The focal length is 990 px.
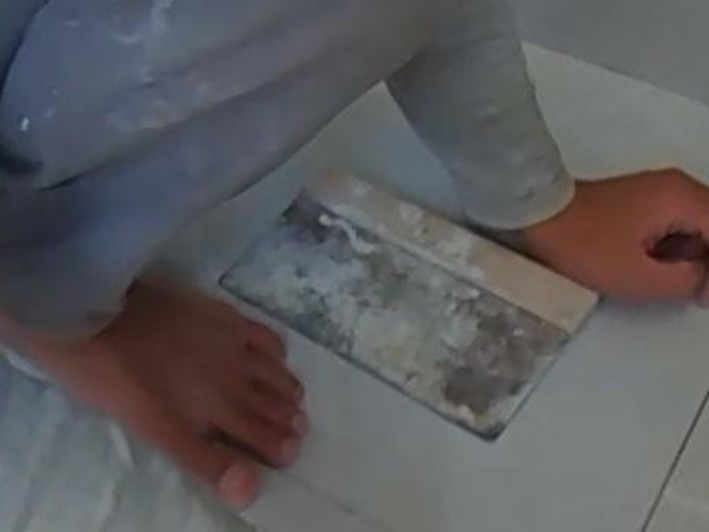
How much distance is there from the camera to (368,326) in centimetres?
57.5

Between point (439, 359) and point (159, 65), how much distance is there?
0.953 feet

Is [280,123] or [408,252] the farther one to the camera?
[408,252]

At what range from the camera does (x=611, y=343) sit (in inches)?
22.91

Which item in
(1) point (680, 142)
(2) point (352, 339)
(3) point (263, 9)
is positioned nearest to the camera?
(3) point (263, 9)

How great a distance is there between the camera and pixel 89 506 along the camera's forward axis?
1.066 feet

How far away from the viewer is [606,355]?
1.897ft

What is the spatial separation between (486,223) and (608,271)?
7.9cm

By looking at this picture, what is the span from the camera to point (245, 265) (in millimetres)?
613

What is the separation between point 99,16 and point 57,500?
15.4 centimetres

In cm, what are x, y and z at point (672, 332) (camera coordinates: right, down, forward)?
(18.9, 4.0, 57.4)

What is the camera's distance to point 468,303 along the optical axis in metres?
0.580

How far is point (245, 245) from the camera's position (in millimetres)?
622

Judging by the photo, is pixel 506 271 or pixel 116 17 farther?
pixel 506 271

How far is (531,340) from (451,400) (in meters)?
0.061

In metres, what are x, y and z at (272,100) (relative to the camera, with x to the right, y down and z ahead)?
(-0.028, -0.058, 0.349)

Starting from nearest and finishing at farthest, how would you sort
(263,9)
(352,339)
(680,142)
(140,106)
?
1. (263,9)
2. (140,106)
3. (352,339)
4. (680,142)

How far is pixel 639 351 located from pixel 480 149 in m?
0.152

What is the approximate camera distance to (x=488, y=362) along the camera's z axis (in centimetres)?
55.4

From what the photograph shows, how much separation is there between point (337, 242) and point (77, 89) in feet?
0.979

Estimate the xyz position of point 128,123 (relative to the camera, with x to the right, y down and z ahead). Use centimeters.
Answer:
(-7.7, -4.9, 34.4)

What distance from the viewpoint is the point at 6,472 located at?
32.0 cm

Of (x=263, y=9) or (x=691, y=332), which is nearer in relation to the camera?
(x=263, y=9)
